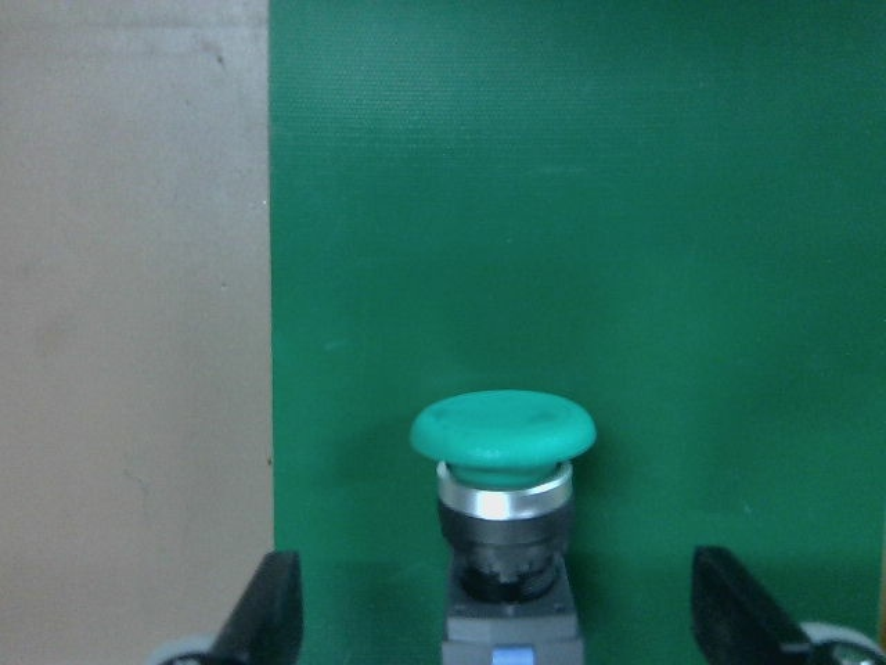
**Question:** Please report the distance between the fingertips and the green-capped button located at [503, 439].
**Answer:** Approx. 3.8cm.

